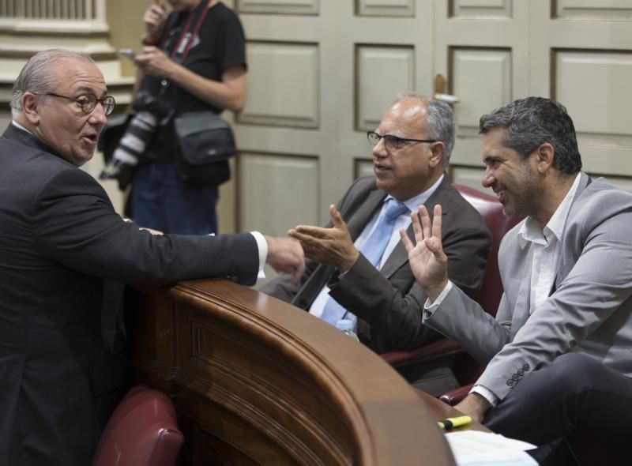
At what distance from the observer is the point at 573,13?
801 centimetres

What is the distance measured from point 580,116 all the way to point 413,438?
5.27 m

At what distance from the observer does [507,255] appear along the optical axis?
511 centimetres

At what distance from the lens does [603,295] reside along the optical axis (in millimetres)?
4526

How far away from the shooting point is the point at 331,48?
30.4 feet

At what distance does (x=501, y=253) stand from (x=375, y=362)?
1.73 metres

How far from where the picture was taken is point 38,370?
463cm

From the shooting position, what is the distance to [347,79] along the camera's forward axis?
30.2ft

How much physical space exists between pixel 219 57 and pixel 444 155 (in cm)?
220

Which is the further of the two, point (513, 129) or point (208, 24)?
point (208, 24)

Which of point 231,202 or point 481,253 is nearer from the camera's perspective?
point 481,253

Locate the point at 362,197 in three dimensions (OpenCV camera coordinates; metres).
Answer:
(0.14, -0.11, 6.24)

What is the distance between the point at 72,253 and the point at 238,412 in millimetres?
538

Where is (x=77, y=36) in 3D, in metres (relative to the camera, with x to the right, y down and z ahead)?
(-1.14, -0.94, 9.66)

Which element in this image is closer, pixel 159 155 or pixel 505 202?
pixel 505 202

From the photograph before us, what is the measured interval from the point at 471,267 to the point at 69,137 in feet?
4.27

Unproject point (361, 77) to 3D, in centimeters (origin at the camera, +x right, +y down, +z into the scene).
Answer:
(21, -71, 916)

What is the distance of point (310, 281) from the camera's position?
19.9 ft

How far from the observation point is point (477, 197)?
19.7 ft

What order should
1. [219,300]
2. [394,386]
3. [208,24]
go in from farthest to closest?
[208,24]
[219,300]
[394,386]

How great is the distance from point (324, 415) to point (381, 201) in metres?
2.54

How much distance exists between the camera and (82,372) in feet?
15.4

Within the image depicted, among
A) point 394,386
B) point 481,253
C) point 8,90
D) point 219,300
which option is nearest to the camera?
point 394,386
